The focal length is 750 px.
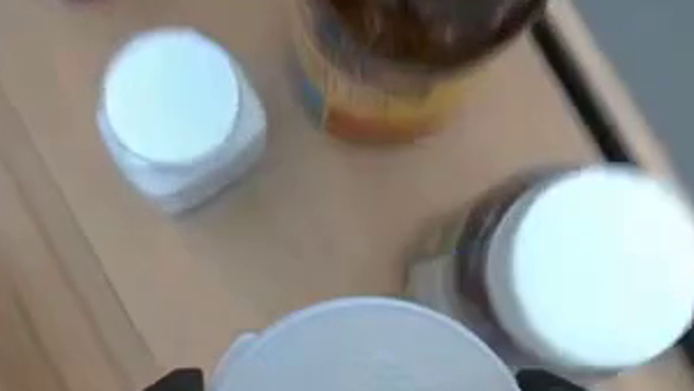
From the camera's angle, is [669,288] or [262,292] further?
[262,292]

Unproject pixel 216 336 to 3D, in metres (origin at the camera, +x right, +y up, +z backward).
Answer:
(-0.051, -0.055, -0.287)

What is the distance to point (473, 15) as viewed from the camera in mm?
196

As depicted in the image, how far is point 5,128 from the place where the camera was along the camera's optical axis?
1.106ft

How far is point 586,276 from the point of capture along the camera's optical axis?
189 millimetres

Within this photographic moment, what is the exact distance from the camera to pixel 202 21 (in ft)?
1.008

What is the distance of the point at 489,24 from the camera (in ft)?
0.654

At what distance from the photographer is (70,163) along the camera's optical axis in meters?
0.293

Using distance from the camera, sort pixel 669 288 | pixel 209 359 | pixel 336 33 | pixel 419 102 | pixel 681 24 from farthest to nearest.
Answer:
pixel 681 24 > pixel 209 359 > pixel 419 102 > pixel 336 33 > pixel 669 288

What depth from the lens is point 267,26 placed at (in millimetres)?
309

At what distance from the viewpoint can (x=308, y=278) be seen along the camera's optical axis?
29.4cm

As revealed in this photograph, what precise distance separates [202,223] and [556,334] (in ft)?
0.507

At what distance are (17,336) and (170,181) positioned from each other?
149mm

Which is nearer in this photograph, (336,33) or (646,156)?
(336,33)

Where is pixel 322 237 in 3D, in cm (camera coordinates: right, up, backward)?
(-1.0, -1.7, -29.8)

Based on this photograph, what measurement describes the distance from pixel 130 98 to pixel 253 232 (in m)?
0.094

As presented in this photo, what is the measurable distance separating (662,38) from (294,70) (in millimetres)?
1141
